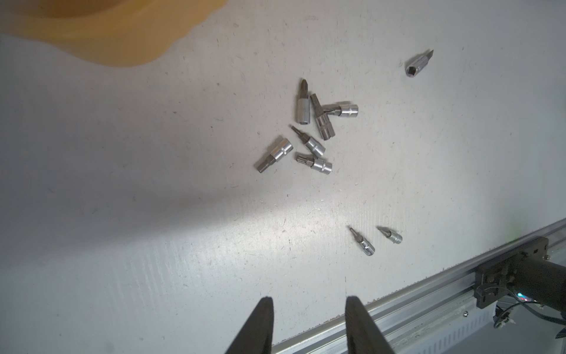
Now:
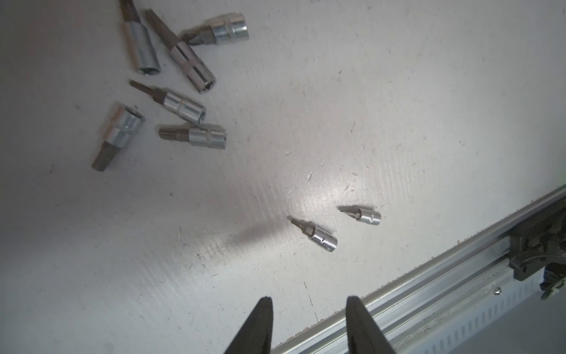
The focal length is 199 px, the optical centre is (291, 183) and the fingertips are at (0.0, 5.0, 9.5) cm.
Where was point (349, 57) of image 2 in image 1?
[399, 135]
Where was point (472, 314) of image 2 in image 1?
[449, 329]
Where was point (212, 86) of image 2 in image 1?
[330, 138]
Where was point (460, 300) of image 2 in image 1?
[440, 316]
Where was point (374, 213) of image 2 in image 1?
[398, 235]
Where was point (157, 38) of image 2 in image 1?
[312, 108]
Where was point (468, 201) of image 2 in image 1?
[452, 240]
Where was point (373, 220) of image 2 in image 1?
[397, 240]
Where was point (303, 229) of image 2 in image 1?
[356, 236]
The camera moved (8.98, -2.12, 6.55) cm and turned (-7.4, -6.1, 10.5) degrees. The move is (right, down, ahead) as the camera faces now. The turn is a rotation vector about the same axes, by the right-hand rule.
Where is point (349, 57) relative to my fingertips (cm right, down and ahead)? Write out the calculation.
In image 1: (399, 135)
Lens distortion: small
Corrected for the turn = (399, 135) rotated by (7.4, 6.1, -10.5) degrees = (420, 79)
Disparity in x = 420 − 349 = 71 px
Pixels from centre = 420 − 291 = 129 px
Depth = (focal length × move right − pixels from centre × move ahead) ÷ disparity = (199 × 8.98 − 129 × 6.55) ÷ 71 = (1787.02 − 844.95) ÷ 71 = 942.07 ÷ 71 = 13.3 cm
Right of the camera ≈ 3.8 cm
Down from the camera ≈ -7.9 cm
Offset = (right, down, depth) − fingertips = (3.8, -7.9, 13.3) − (0.0, 5.0, 9.5) = (3.8, -12.9, 3.8) cm
Between the fingers? no
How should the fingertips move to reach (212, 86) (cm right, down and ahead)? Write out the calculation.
In image 1: (330, 138)
Lens distortion: small
Corrected for the turn = (330, 138) rotated by (7.4, 6.1, -10.5) degrees = (343, 100)
Disparity in x = 343 − 212 = 131 px
Pixels from centre = 343 − 291 = 52 px
Depth = (focal length × move right − pixels from centre × move ahead) ÷ disparity = (199 × 8.98 − 52 × 6.55) ÷ 131 = (1787.02 − 340.6) ÷ 131 = 1446.42 ÷ 131 = 11.0 cm
Right of the camera ≈ -4.4 cm
Down from the camera ≈ -5.1 cm
Offset = (right, down, depth) − fingertips = (-4.4, -5.1, 11.0) − (0.0, 5.0, 9.5) = (-4.4, -10.1, 1.5) cm
Between the fingers? no
